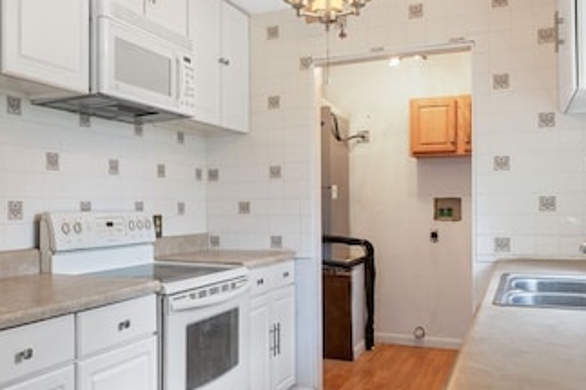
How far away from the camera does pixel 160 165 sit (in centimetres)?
319

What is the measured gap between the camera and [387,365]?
4.22 metres

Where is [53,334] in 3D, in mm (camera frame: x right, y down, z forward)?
(-681, 396, 1593)

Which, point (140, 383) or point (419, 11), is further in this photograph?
point (419, 11)

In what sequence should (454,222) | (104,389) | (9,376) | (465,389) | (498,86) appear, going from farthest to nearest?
1. (454,222)
2. (498,86)
3. (104,389)
4. (9,376)
5. (465,389)

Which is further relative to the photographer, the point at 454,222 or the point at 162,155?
the point at 454,222

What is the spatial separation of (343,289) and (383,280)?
79cm

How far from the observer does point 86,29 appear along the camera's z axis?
2.23 m

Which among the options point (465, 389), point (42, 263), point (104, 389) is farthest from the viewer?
point (42, 263)

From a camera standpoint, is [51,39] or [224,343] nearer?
[51,39]

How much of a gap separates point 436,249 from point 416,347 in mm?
814

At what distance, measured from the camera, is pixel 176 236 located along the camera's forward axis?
330 centimetres

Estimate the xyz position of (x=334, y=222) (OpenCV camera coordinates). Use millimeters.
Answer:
(325, 223, 4704)

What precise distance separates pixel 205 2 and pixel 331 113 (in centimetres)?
166

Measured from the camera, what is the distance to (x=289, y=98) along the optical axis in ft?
11.6

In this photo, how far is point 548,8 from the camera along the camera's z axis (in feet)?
9.96

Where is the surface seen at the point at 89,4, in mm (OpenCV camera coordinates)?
(-806, -750, 2257)

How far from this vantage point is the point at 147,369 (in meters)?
2.01

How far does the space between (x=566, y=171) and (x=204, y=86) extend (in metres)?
1.90

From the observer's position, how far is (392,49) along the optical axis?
333 cm

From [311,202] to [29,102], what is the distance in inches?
66.6

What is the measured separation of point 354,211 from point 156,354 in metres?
3.19

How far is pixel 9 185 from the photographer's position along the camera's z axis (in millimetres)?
2217
